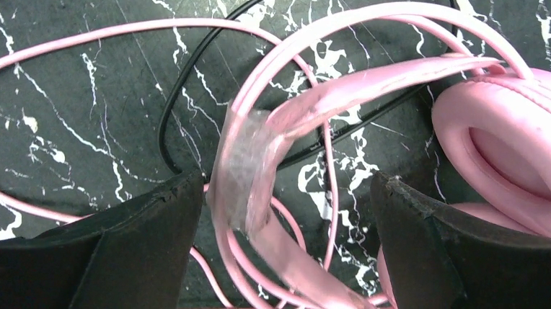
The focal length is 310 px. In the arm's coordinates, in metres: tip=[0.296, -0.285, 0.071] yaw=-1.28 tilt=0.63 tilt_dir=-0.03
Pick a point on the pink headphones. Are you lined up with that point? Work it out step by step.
Pink headphones: at (518, 127)
Spot straight below the gripper: (268, 143)
Gap right in the image ≈ 0.100 m
Gap up in the image ≈ 0.027 m
Image right, in the arm's axes = (cos(yaw), sin(yaw)) = (cos(-1.28), sin(-1.28)) = (0.287, -0.958)
Image up, in the arm's axes = (-sin(yaw), cos(yaw)) = (0.958, 0.287)
Move = gap right × image right + gap up × image up = 0.100 × (0.287, -0.958) + 0.027 × (0.958, 0.287) = (0.055, -0.088) m
Goal = tip + move = (0.296, -0.285) + (0.055, -0.088) = (0.351, -0.373) m
Distance to move = √(0.055² + (-0.088)²) = 0.104 m
Lined up (within 0.02 m)? 0.104 ≥ 0.02, so no
